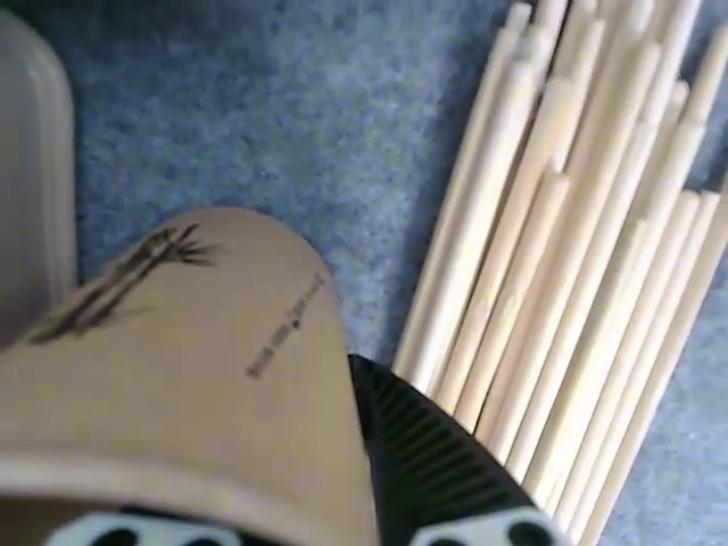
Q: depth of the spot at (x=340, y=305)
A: 131 mm
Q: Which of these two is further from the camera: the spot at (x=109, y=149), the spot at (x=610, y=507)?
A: The spot at (x=610, y=507)
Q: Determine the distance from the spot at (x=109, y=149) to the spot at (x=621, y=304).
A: 125 mm
